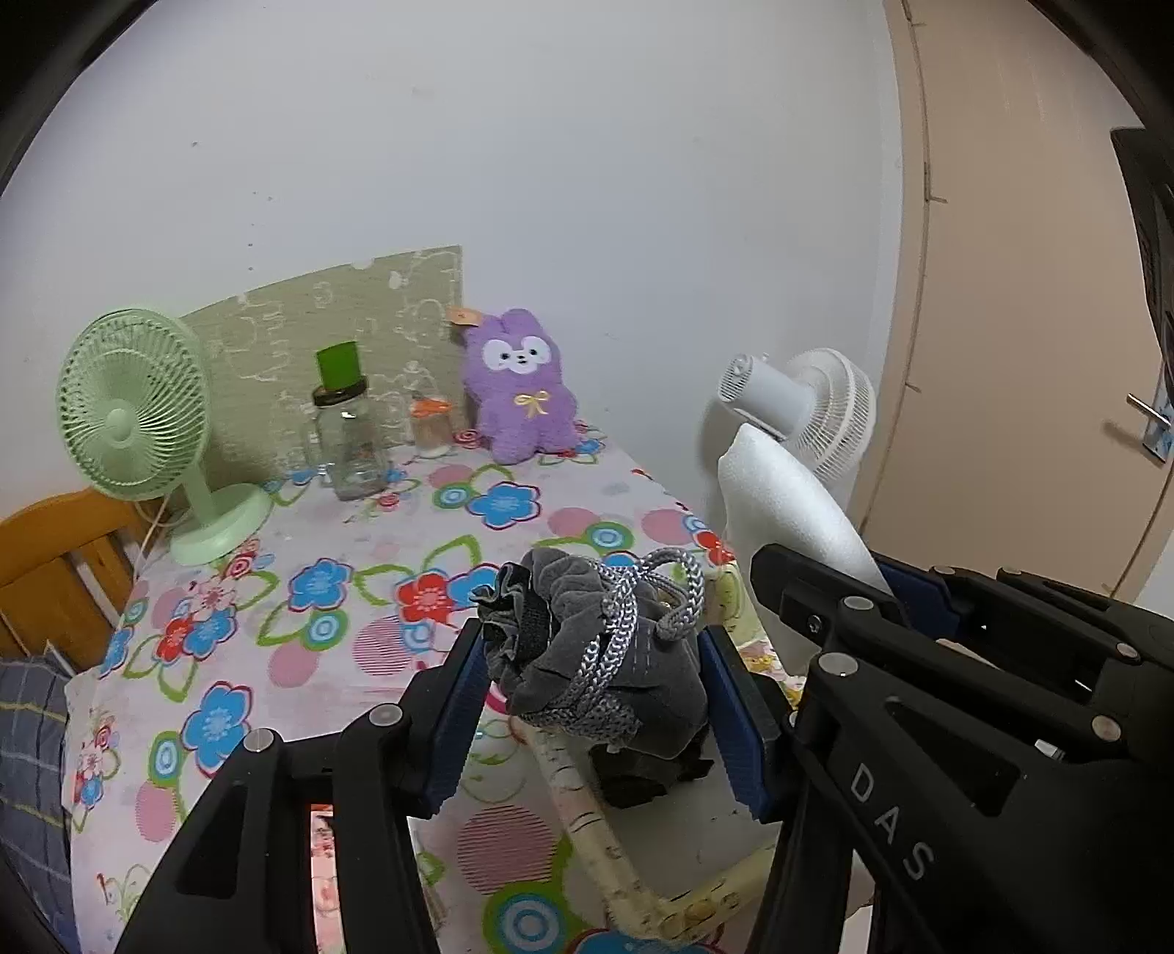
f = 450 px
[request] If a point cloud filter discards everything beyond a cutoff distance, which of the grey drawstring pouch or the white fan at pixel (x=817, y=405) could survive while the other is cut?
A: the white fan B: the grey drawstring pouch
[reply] B
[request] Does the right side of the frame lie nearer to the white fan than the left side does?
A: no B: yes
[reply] B
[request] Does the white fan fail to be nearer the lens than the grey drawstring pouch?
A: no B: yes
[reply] B
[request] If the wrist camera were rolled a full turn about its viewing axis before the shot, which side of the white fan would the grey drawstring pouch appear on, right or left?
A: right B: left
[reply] B
